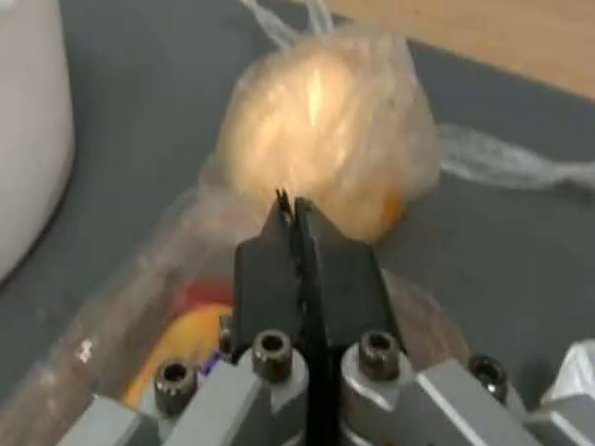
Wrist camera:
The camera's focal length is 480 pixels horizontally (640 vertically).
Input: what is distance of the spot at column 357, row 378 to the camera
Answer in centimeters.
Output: 9.1 cm
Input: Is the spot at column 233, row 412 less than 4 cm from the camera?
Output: nope
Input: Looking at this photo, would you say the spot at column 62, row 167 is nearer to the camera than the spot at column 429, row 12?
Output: yep
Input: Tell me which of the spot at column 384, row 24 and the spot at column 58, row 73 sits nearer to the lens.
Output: the spot at column 58, row 73
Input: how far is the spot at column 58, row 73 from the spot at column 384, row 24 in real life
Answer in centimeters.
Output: 21.3 cm
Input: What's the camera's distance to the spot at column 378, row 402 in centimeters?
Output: 8.7 cm
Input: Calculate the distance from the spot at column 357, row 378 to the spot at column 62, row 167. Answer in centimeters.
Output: 19.3 cm
